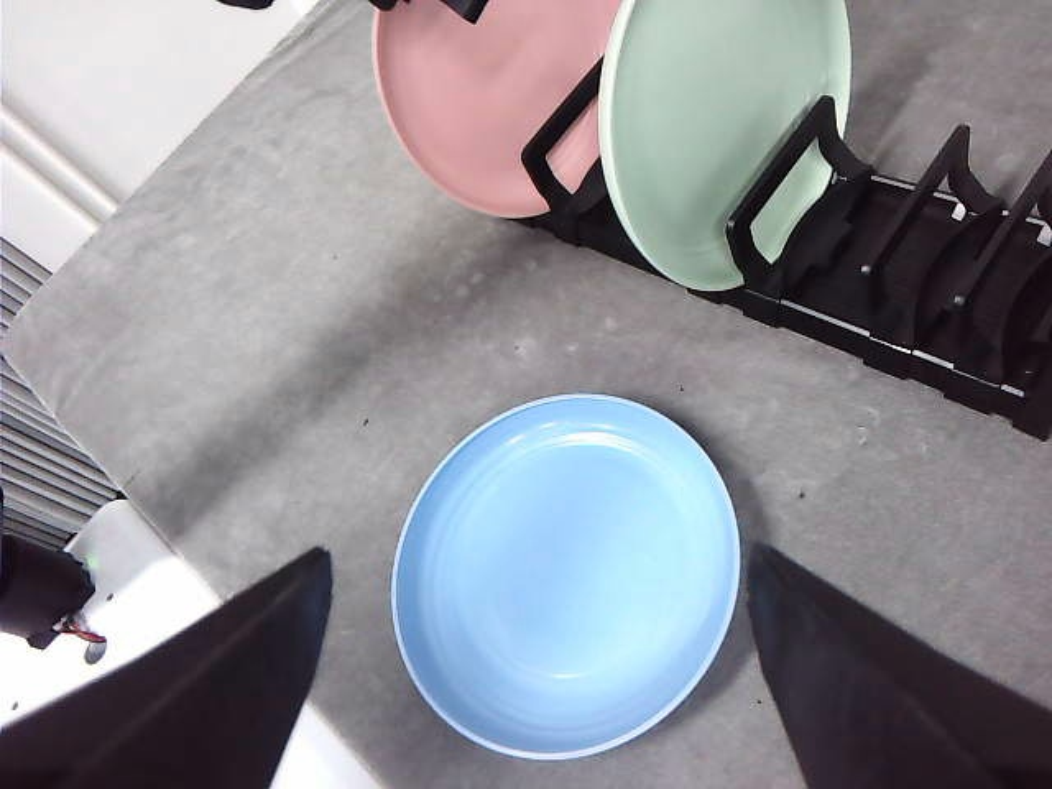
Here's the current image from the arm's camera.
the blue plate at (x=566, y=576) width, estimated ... 19 centimetres
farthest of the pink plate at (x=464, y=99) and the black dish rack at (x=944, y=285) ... the pink plate
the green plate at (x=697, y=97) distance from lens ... 41 centimetres
